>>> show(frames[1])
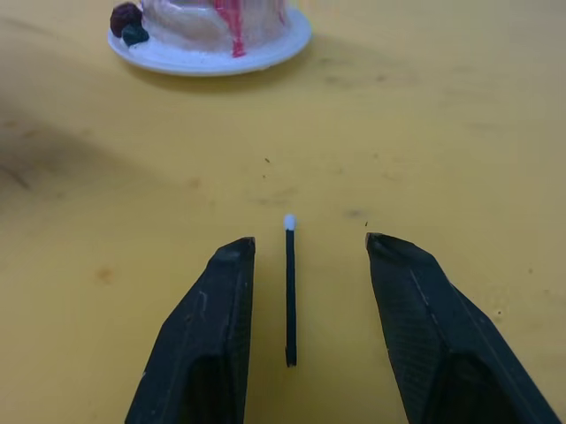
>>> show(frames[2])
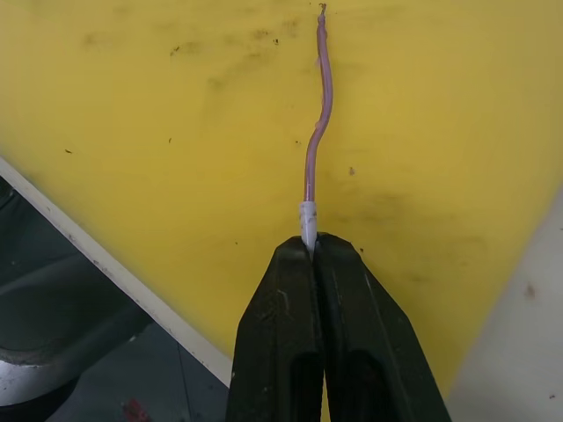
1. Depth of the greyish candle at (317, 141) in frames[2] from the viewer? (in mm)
Roughly 115 mm from the viewpoint.
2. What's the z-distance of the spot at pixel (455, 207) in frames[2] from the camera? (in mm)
Around 110 mm.
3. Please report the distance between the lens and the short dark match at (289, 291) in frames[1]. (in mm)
Close to 106 mm.
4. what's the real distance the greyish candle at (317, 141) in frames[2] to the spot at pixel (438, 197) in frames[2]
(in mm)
It comes to 44 mm.
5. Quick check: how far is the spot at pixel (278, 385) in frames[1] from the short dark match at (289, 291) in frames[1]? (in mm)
Close to 28 mm.
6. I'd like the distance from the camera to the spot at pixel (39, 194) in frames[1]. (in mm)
Looks like 128 mm.
